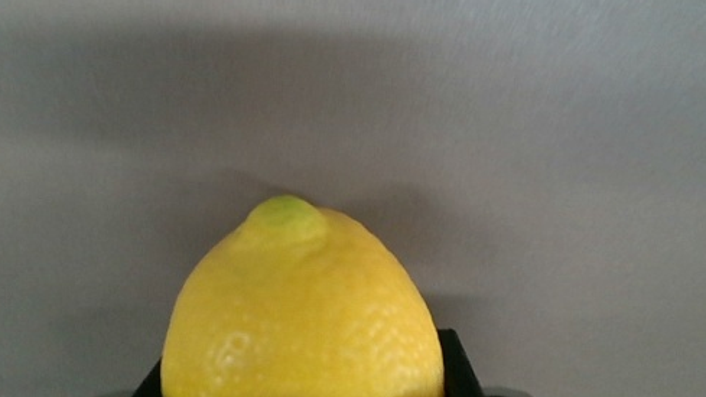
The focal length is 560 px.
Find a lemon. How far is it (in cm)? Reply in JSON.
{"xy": [303, 364], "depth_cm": 11.2}
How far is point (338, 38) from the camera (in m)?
0.151
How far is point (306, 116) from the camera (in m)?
0.155
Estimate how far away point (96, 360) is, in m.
0.171
